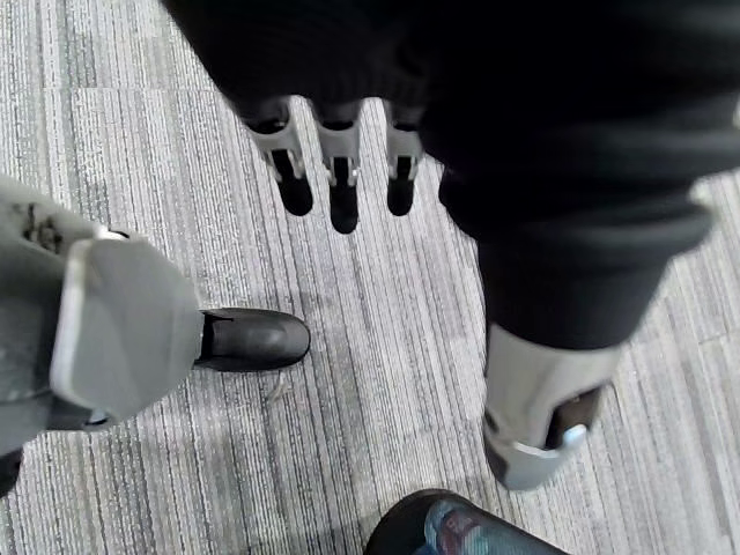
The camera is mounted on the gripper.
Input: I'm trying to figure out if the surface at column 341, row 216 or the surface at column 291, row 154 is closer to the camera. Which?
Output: surface at column 291, row 154
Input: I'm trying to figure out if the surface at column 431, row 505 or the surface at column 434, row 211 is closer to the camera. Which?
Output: surface at column 431, row 505
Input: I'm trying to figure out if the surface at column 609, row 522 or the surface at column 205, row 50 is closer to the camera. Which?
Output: surface at column 205, row 50
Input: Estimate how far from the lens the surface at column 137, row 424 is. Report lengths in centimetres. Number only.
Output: 35.8
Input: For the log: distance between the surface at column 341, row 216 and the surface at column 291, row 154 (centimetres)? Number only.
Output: 4.0
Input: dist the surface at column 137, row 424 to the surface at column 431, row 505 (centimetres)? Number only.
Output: 32.8
